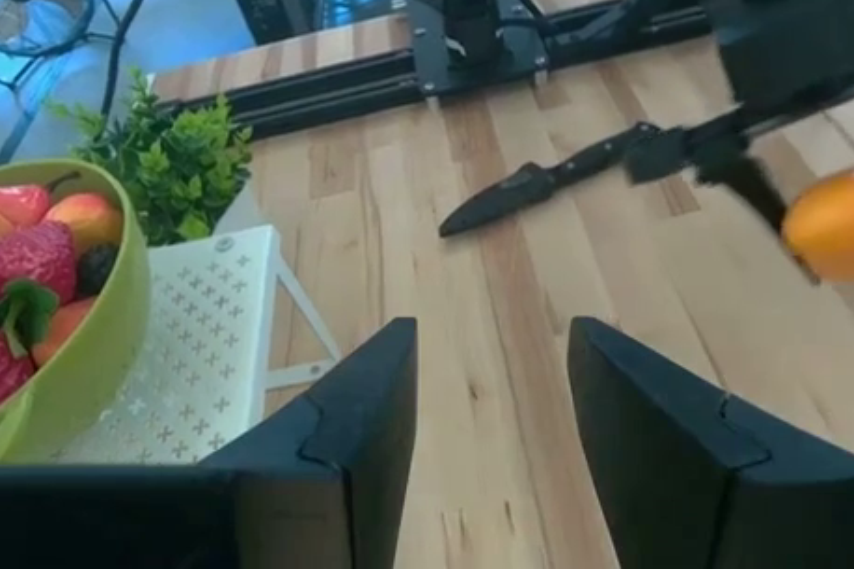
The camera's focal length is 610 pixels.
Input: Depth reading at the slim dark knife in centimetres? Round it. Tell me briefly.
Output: The estimated depth of the slim dark knife from the camera is 48 cm.
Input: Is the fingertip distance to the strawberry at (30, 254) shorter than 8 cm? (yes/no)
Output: no
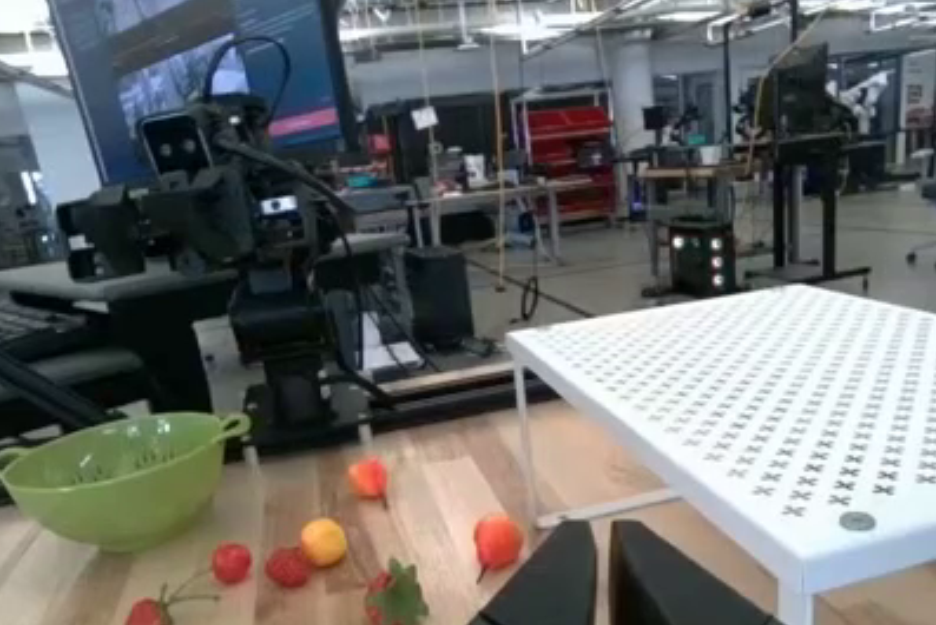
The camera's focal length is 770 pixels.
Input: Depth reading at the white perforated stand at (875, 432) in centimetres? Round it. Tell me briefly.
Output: The estimated depth of the white perforated stand at (875, 432) from the camera is 28 cm.
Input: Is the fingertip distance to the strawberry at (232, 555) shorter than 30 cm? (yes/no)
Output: no
